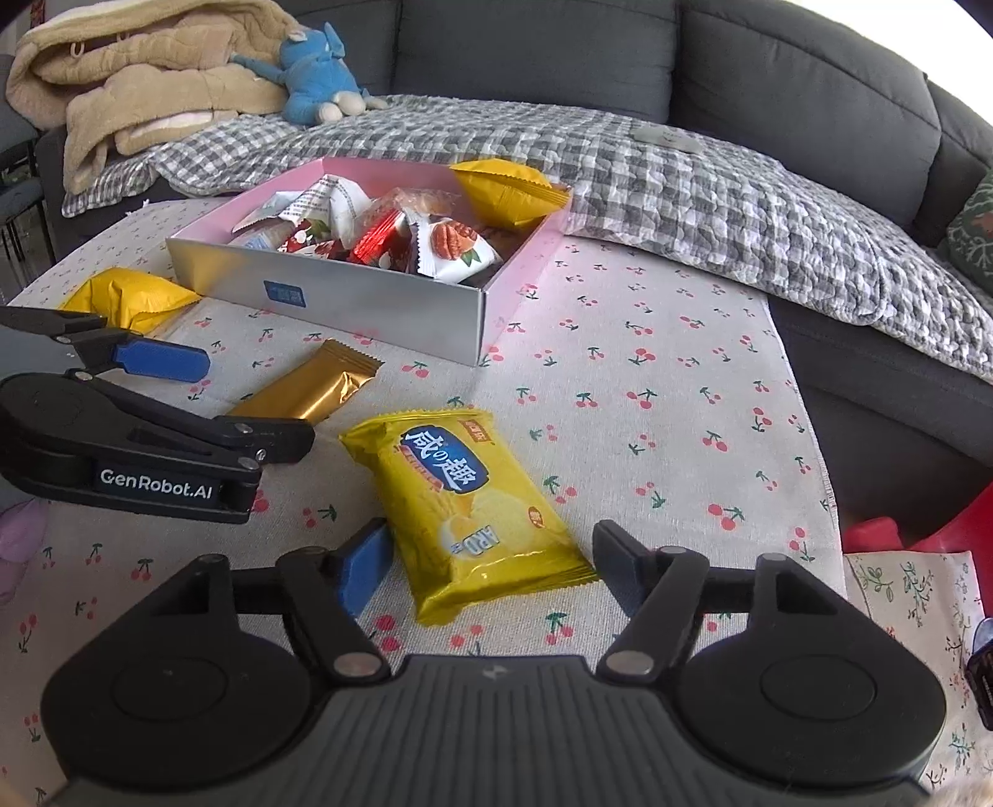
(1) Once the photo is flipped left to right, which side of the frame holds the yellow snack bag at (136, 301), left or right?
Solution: right
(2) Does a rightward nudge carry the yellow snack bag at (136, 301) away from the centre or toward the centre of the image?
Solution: toward the centre
